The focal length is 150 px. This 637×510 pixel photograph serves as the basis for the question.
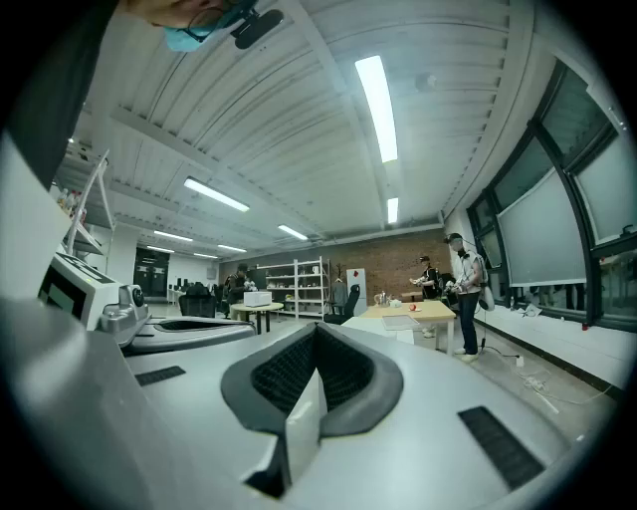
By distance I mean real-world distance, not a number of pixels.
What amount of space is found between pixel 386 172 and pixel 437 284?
2.25 metres

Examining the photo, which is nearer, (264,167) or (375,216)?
(264,167)

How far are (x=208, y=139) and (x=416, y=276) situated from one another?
536.6 cm

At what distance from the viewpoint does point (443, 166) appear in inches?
75.24

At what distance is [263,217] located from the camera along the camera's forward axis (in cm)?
378.2

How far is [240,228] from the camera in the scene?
425.0cm

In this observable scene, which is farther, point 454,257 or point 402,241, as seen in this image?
point 402,241

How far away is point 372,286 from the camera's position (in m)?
4.43

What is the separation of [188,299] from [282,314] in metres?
3.98

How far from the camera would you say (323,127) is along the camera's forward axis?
4.767 feet

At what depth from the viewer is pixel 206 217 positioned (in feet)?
10.95

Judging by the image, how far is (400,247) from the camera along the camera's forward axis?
13.941 feet

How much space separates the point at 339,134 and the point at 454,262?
166.29 inches

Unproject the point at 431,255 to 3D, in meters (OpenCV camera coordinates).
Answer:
(3.286, 0.133, 3.783)

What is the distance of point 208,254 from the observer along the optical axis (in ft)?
17.83

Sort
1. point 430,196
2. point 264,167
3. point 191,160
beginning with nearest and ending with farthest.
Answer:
point 191,160 < point 264,167 < point 430,196

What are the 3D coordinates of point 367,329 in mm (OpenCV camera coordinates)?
(394, 625, 1092)
